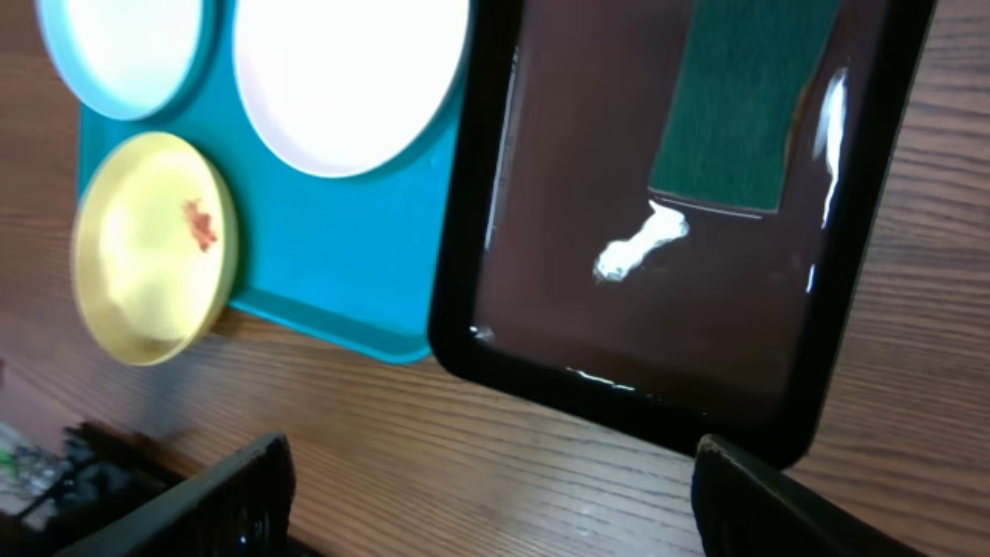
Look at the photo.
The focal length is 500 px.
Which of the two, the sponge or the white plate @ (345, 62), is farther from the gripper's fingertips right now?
the white plate

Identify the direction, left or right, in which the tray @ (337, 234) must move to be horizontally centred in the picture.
right

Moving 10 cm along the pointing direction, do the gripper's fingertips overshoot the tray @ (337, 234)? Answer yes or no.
no

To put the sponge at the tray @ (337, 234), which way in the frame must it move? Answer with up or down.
down

